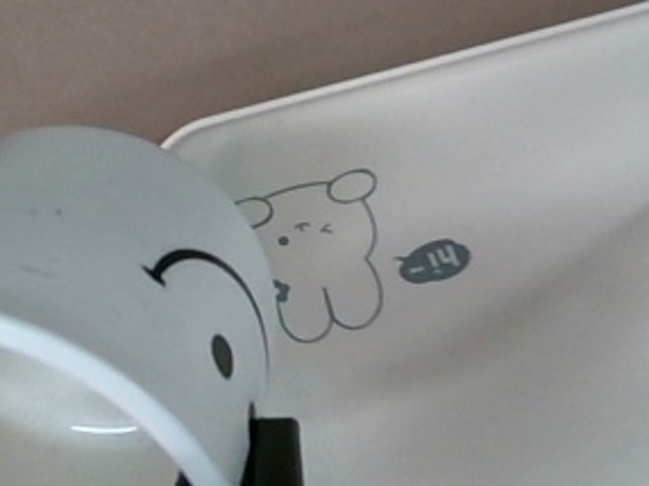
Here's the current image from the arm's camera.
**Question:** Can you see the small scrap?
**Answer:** no

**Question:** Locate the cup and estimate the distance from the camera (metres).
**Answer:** 3,309, 0.114 meters

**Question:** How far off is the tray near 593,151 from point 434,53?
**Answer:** around 0.074 meters

